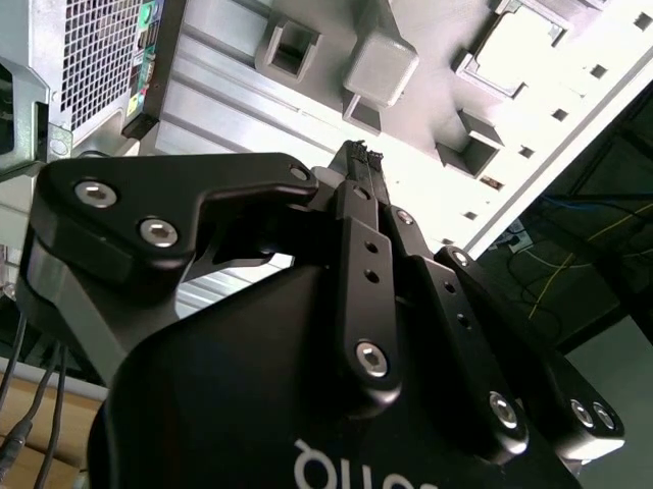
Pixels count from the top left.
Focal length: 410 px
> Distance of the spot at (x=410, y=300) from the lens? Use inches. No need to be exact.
The distance between the lens and the spot at (x=410, y=300) is 4in.
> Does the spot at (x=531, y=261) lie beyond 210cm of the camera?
No.
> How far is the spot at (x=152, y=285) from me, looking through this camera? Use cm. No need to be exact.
The spot at (x=152, y=285) lies at roughly 7cm from the camera.
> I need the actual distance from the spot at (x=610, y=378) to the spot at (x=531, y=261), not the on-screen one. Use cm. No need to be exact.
The vector from the spot at (x=610, y=378) to the spot at (x=531, y=261) has a length of 60cm.
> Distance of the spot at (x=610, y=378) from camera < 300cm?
Yes.
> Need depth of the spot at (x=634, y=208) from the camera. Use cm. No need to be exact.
From where the picture was taken, the spot at (x=634, y=208) is about 130cm away.
